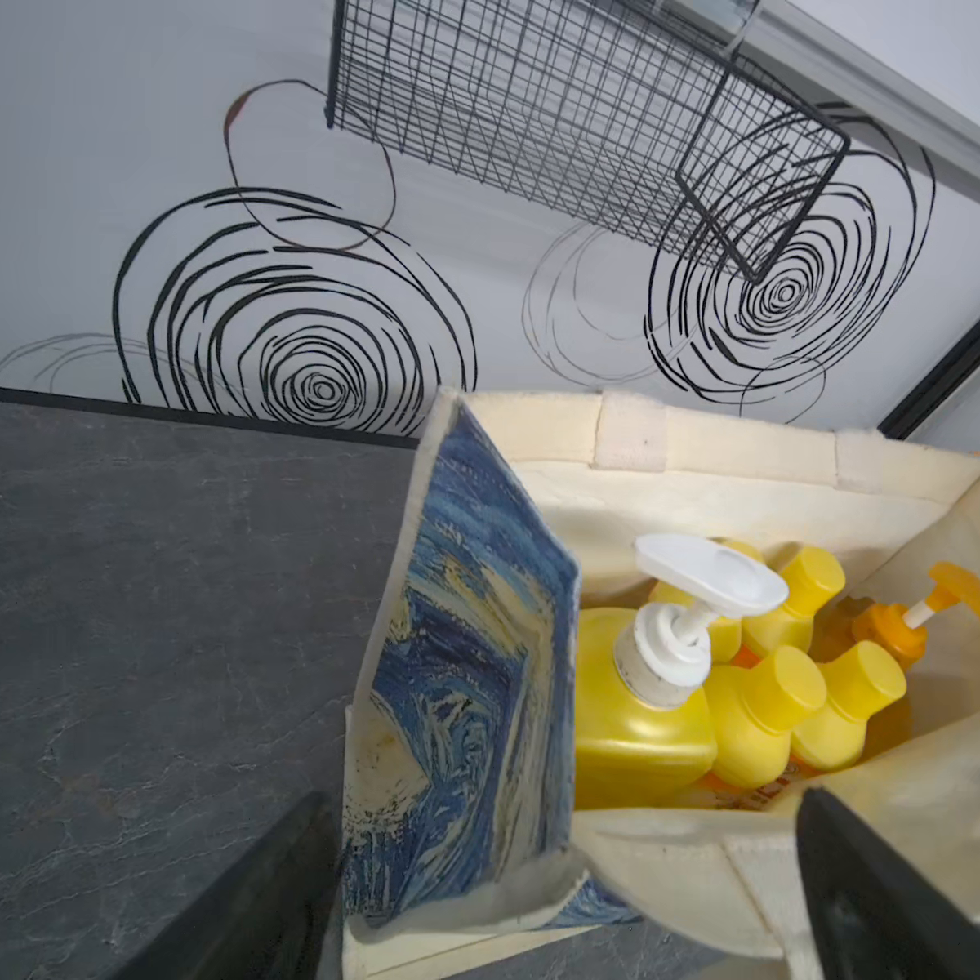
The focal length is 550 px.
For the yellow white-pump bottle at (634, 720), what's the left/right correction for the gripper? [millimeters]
28 millimeters to the right.

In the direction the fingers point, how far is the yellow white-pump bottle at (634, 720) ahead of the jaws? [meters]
0.094 meters.

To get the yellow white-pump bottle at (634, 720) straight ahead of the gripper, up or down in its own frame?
Down.

